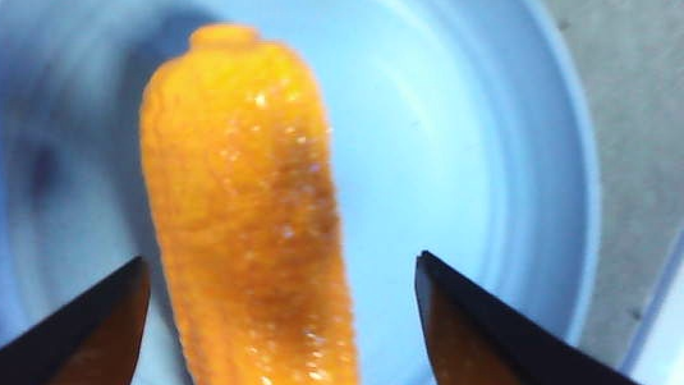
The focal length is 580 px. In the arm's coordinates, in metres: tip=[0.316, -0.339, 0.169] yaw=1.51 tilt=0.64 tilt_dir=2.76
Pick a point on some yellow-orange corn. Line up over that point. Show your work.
Yellow-orange corn: at (249, 234)
Going straight down, the gripper lands at: (262, 271)
Offset right in the picture ≈ -0.004 m
Offset up in the picture ≈ 0.009 m
Picture right, in the arm's axes = (cos(yaw), sin(yaw)) = (cos(1.51), sin(1.51)) = (0.061, 0.998)
Picture up, in the arm's axes = (-sin(yaw), cos(yaw)) = (-0.998, 0.061)
Move = offset right · picture right + offset up · picture up = -0.004 · (0.061, 0.998) + 0.009 · (-0.998, 0.061) = (-0.009, -0.003) m
Target = tip + move = (0.316, -0.339) + (-0.009, -0.003) = (0.307, -0.342) m
Distance to move = √((-0.009)² + (-0.003)²) = 0.009 m
Lined up before the move (within 0.02 m)? 0.009 < 0.02, so yes
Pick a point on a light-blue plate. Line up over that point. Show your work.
Light-blue plate: at (467, 142)
Going straight down, the gripper lands at: (262, 271)
Offset right in the picture ≈ 0.115 m
Offset up in the picture ≈ 0.059 m
Picture right, in the arm's axes = (cos(yaw), sin(yaw)) = (cos(1.51), sin(1.51)) = (0.061, 0.998)
Picture up, in the arm's axes = (-sin(yaw), cos(yaw)) = (-0.998, 0.061)
Move = offset right · picture right + offset up · picture up = 0.115 · (0.061, 0.998) + 0.059 · (-0.998, 0.061) = (-0.052, 0.118) m
Target = tip + move = (0.316, -0.339) + (-0.052, 0.118) = (0.264, -0.221) m
Distance to move = √((-0.052)² + 0.118²) = 0.129 m
Lined up before the move (within 0.02 m)? 0.129 ≥ 0.02, so no
